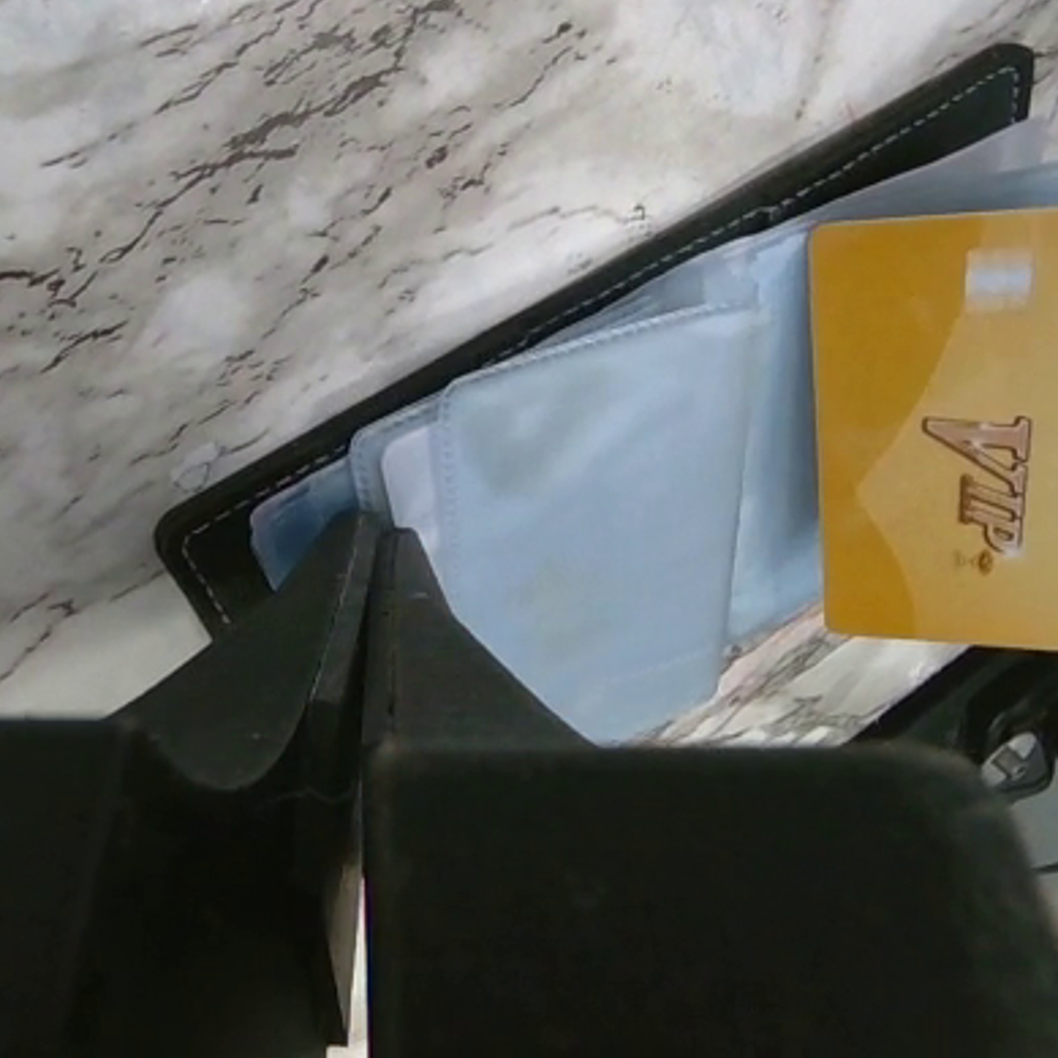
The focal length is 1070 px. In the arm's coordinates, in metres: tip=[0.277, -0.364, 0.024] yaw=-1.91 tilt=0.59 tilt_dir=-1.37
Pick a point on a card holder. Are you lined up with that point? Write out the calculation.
Card holder: pixel (983, 93)
Where the gripper would land: (339, 519)
Offset right in the picture ≈ 0.115 m
Offset up in the picture ≈ 0.046 m
Picture right, in the arm's axes = (cos(yaw), sin(yaw)) = (cos(-1.91), sin(-1.91)) = (-0.333, -0.943)
Picture up, in the arm's axes = (-sin(yaw), cos(yaw)) = (0.943, -0.333)
Move = offset right × picture right + offset up × picture up = 0.115 × (-0.333, -0.943) + 0.046 × (0.943, -0.333) = (0.005, -0.124) m
Target = tip + move = (0.277, -0.364) + (0.005, -0.124) = (0.282, -0.488) m
Length of the move = √(0.005² + (-0.124)²) = 0.124 m
Lined up (within 0.02 m)? 0.124 ≥ 0.02, so no
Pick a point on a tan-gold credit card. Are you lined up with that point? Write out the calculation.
Tan-gold credit card: pixel (1013, 363)
Where the gripper would land: (339, 519)
Offset right in the picture ≈ 0.100 m
Offset up in the picture ≈ 0.013 m
Picture right, in the arm's axes = (cos(yaw), sin(yaw)) = (cos(-1.91), sin(-1.91)) = (-0.333, -0.943)
Picture up, in the arm's axes = (-sin(yaw), cos(yaw)) = (0.943, -0.333)
Move = offset right × picture right + offset up × picture up = 0.100 × (-0.333, -0.943) + 0.013 × (0.943, -0.333) = (-0.021, -0.099) m
Target = tip + move = (0.277, -0.364) + (-0.021, -0.099) = (0.256, -0.463) m
Length of the move = √((-0.021)² + (-0.099)²) = 0.101 m
Lined up (within 0.02 m)? 0.101 ≥ 0.02, so no
